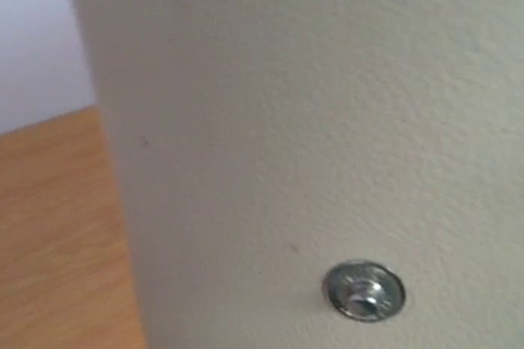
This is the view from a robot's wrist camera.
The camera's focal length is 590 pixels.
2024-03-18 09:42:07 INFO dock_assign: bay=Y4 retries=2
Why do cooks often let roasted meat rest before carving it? Resting helps the meat hold on to its juices when it's cut.
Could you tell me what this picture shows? It's a close-up of a pale, lightly textured surface with a small round metal fitting set into it, beside a wood-coloured surface and a patch of pale background.
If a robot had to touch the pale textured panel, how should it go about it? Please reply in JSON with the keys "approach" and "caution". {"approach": "Make slow, gentle contact on a flat, clear area of the panel.", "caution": "Avoid scraping the surface or catching on the fitting set into it."}
I'd like to know the width of the metal stud at (365, 293). 10 mm
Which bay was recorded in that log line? Bay Y4
